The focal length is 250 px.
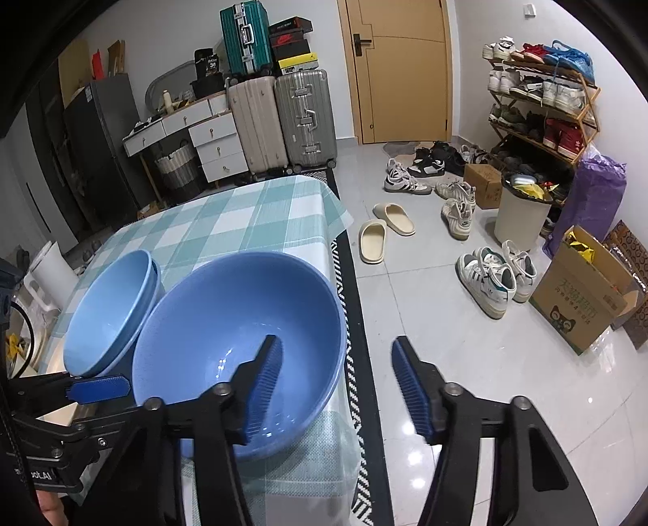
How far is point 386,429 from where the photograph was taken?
0.60m

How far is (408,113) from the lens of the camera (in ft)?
6.90

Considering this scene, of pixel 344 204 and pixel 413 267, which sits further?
pixel 344 204

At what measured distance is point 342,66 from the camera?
1699 millimetres

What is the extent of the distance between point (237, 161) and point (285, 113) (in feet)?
1.81

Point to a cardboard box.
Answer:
[575,308]

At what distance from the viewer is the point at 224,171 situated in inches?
69.53

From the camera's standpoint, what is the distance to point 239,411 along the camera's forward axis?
0.229ft

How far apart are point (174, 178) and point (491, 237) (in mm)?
2392

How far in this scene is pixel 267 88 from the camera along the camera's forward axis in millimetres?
1329

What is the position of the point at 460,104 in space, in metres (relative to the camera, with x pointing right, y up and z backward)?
(1.381, 1.944, -1.987)

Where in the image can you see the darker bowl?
(239, 336)

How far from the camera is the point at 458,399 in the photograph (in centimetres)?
6.9

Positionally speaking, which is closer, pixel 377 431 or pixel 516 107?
pixel 377 431

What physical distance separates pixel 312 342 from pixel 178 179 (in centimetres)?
223.9

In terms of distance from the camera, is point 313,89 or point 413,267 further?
point 313,89

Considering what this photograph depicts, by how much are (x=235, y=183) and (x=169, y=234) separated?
63.96 inches

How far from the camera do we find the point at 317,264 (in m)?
0.35

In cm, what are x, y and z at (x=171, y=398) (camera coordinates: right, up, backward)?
(-14.6, -10.7, -16.4)
